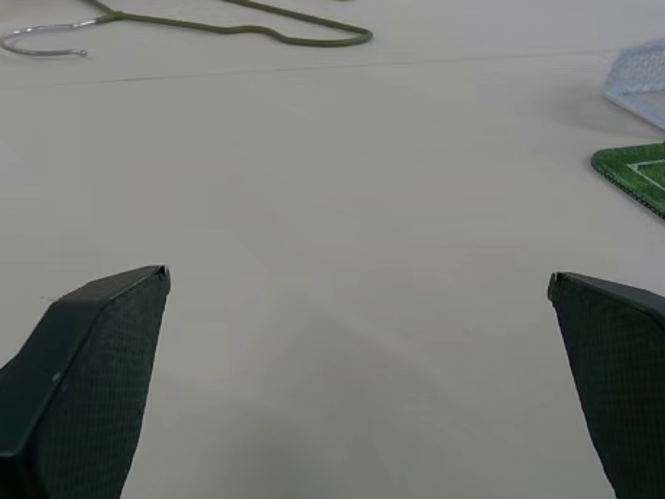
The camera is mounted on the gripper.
- What's the camera's distance to point 19,369? Give it in centimeters. Digits only.
= 6.3
- Which lies at the greater depth: point 641,122 or point 395,316?
= point 641,122
- Is it point 305,350 or point 265,65 that's farther from the camera?
= point 265,65
- Estimate depth: point 609,288. Give it in centimeters. Digits only.
= 8.7
- Point 574,331 — depth? Give it in centimeters. Digits only.
= 9.7
